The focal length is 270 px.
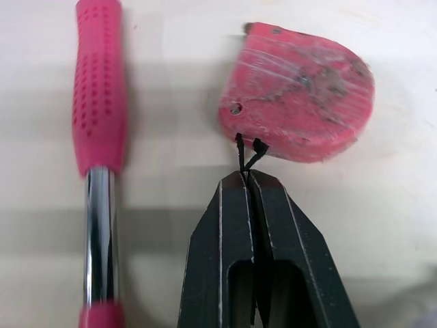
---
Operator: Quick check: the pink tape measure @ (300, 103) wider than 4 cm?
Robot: yes
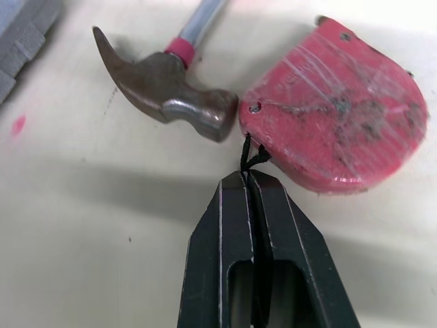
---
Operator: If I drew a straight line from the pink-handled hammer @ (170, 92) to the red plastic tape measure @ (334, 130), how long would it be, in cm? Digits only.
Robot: 6.0
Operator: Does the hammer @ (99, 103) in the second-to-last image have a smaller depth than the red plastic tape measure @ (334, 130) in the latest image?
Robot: no
